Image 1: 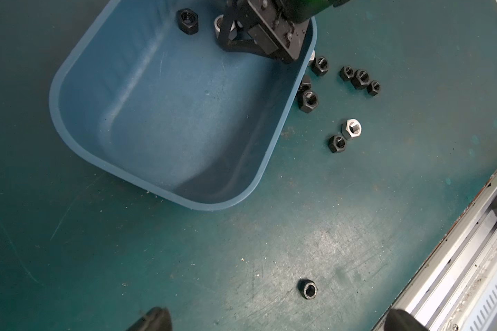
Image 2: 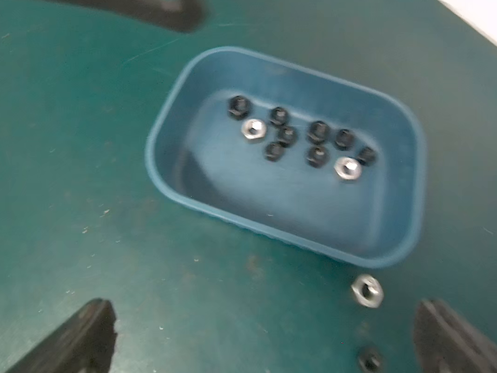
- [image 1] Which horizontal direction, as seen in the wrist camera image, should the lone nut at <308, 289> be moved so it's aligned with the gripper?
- Left.
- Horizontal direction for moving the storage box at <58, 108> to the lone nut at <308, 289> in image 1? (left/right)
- Right.
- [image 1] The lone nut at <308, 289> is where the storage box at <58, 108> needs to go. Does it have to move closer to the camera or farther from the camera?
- Farther.
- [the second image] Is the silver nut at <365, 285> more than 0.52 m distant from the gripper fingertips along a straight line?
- No.
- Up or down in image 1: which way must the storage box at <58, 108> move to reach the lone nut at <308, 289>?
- Down.
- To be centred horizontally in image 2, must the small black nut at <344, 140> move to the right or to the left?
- Left.
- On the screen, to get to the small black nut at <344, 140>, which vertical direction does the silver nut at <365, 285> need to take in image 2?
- Up.
